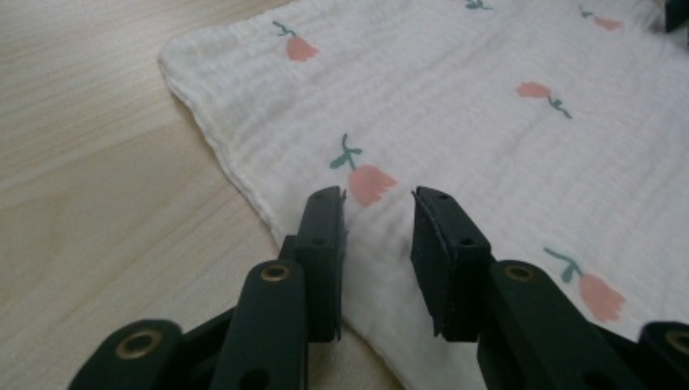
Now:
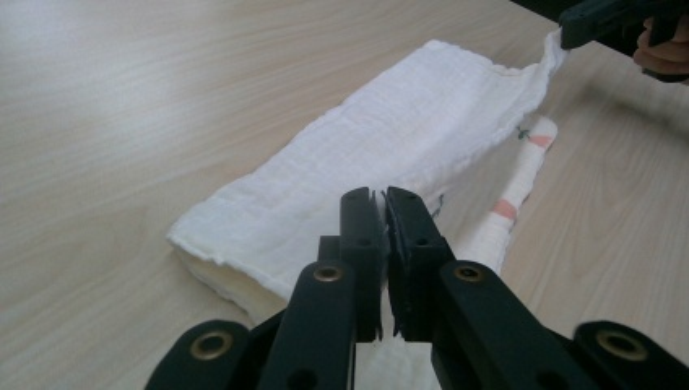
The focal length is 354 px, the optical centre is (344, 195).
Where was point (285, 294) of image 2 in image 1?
hidden
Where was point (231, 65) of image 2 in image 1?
out of view
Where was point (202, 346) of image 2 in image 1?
on the gripper
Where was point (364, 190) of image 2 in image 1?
moved
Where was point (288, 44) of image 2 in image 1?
out of view
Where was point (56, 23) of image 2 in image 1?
out of view
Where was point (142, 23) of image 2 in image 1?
out of view
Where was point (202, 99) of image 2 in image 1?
[166, 19]
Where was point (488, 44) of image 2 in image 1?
out of view
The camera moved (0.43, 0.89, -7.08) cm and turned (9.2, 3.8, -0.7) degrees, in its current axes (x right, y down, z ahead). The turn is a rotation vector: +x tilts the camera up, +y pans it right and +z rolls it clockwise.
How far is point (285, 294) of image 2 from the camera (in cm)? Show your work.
In image 1: hidden, so can't triangulate
Depth by eye ≈ 13.8 cm
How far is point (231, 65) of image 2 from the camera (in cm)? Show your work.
In image 1: out of view, so can't triangulate
Depth by eye ≈ 26.7 cm
